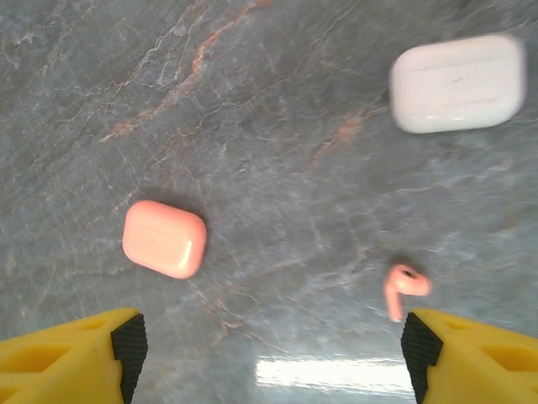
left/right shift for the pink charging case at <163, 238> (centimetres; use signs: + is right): -7
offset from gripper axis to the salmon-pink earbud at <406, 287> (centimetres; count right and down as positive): [7, 5]
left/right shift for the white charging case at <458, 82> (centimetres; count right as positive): 9
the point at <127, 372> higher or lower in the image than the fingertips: lower
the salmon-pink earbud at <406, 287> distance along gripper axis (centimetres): 7
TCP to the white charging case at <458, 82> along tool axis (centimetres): 10
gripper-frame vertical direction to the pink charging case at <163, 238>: down
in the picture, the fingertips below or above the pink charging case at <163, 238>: below
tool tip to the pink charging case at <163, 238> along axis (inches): 4
